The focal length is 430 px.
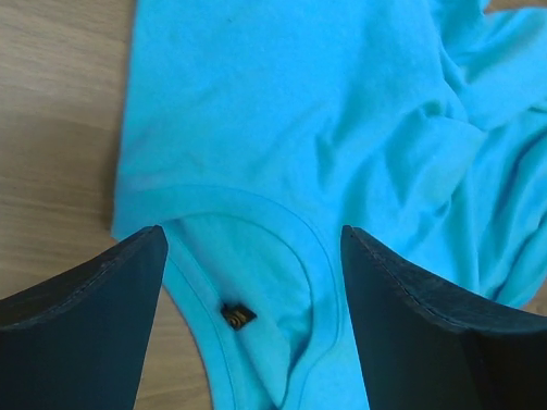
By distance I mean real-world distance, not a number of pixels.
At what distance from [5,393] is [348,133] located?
224 millimetres

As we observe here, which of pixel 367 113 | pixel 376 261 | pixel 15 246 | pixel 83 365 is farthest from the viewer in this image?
pixel 367 113

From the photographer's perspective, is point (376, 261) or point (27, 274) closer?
point (376, 261)

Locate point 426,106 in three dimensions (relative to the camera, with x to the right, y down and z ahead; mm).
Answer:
(93, -60, 257)

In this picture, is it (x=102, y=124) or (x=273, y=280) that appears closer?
(x=102, y=124)

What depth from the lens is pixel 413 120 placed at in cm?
25.8

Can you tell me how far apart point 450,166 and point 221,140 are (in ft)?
0.510

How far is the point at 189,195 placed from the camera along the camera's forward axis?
22.0 cm

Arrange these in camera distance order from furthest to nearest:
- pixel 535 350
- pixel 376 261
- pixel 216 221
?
pixel 216 221
pixel 376 261
pixel 535 350

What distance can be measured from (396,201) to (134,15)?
0.614ft

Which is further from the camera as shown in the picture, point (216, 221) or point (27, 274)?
point (216, 221)

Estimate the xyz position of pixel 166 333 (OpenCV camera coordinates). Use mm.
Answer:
(-58, 70, 233)

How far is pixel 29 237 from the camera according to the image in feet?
0.635

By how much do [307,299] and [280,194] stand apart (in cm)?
7.1

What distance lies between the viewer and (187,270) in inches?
8.90

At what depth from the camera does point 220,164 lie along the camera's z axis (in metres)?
0.226

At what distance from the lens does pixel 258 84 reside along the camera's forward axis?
228 millimetres

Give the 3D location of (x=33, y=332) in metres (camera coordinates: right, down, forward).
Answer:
(-0.039, 0.020, 0.068)

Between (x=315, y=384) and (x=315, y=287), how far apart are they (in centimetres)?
6.6

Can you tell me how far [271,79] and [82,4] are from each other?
0.323 ft

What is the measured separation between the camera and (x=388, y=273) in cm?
9.9

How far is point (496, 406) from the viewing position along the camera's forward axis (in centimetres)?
5.7

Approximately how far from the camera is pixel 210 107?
0.218 metres
